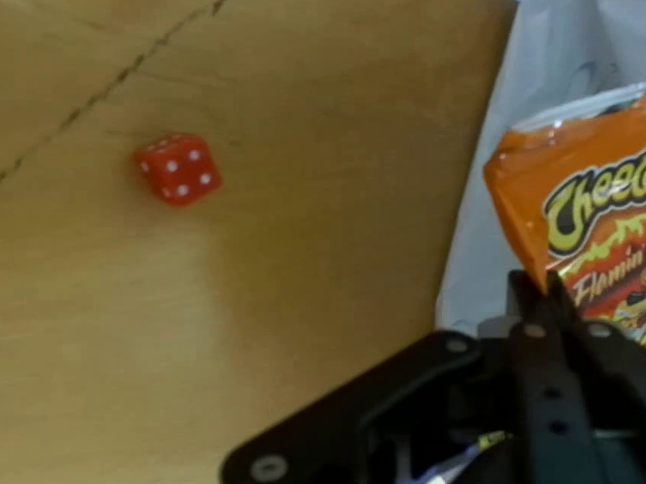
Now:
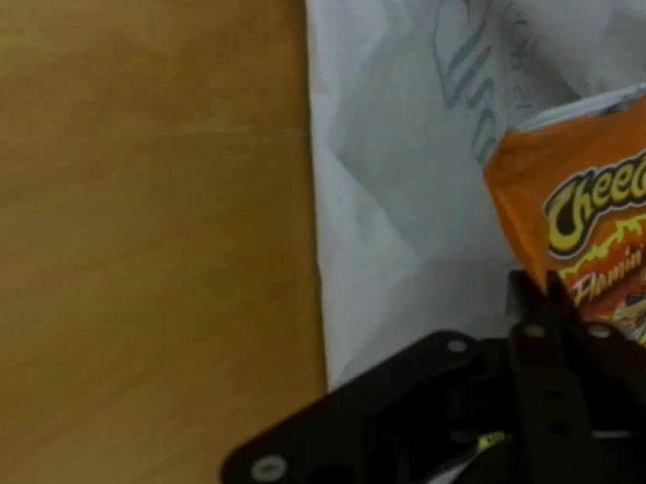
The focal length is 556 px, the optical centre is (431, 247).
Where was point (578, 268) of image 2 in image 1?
moved
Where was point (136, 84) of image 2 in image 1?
[412, 82]
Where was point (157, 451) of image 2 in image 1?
[357, 288]
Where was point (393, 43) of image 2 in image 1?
[542, 92]
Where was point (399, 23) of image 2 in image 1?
[549, 80]
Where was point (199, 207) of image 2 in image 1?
[416, 159]
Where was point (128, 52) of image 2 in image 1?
[414, 64]
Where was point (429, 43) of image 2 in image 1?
[562, 97]
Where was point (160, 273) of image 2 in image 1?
[389, 190]
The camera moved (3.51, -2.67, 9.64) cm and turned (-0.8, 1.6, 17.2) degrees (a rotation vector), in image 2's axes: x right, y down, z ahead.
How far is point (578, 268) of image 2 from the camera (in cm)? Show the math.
In image 1: it moved, so can't triangulate
Depth by eye ≈ 15.5 cm
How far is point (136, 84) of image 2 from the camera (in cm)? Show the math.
In image 1: (412, 82)
Lens distortion: small
With the camera's turn undone = (412, 82) rotated by (0.8, -1.6, -17.2) degrees = (347, 89)
Shift in x = 347 − 136 = 211 px
Pixels from centre = 347 − 431 = -84 px
Depth = (focal length × move right − pixels from centre × move ahead) ÷ shift = (556 × 3.51 − (-84) × 9.64) ÷ 211 = (1951.56 − (-809.76)) ÷ 211 = 2761.32 ÷ 211 = 13.1 cm
